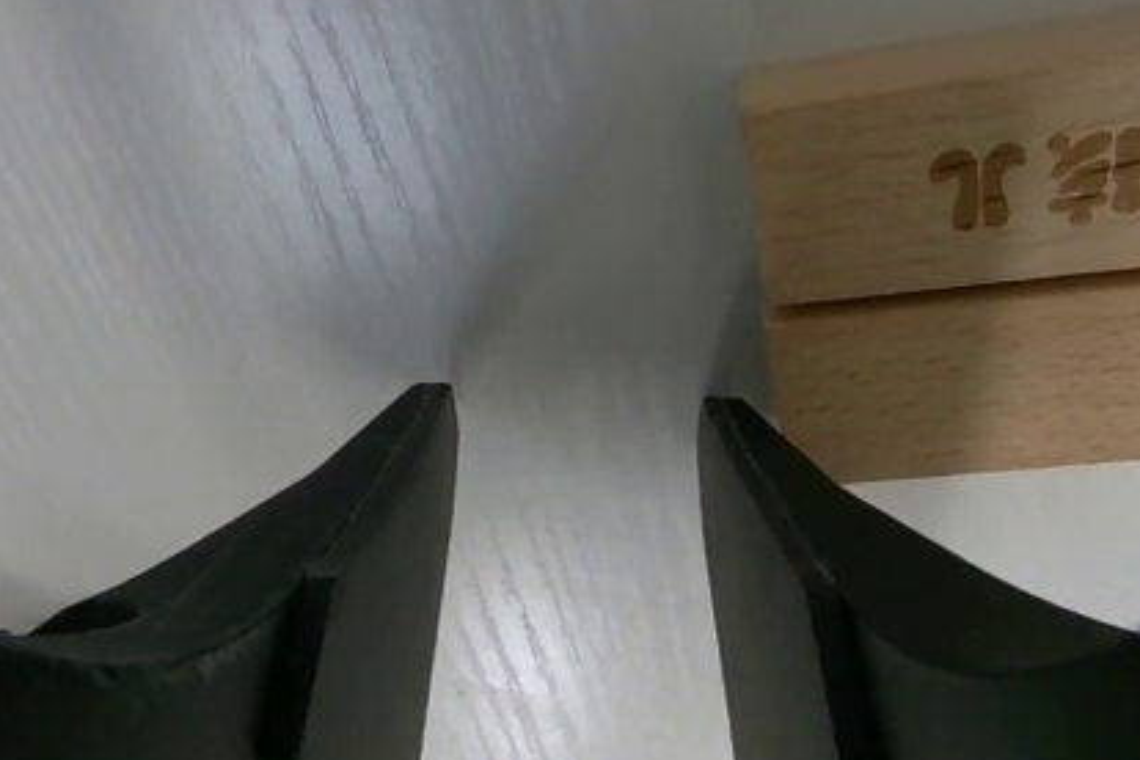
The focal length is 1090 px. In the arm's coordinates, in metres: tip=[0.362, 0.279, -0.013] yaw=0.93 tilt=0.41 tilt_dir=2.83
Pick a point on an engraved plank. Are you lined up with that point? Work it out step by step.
Engraved plank: pixel (1119, 238)
Where the gripper would land: (571, 404)
Offset right in the picture ≈ 0.062 m
Offset up in the picture ≈ 0.037 m
Picture right, in the arm's axes = (cos(yaw), sin(yaw)) = (cos(0.93), sin(0.93)) = (0.598, 0.802)
Picture up, in the arm's axes = (-sin(yaw), cos(yaw)) = (-0.802, 0.598)
Move = offset right · picture right + offset up · picture up = 0.062 · (0.598, 0.802) + 0.037 · (-0.802, 0.598) = (0.007, 0.072) m
Target = tip + move = (0.362, 0.279) + (0.007, 0.072) = (0.369, 0.351) m
Length of the move = √(0.007² + 0.072²) = 0.072 m
Lined up (within 0.02 m)? 0.072 ≥ 0.02, so no
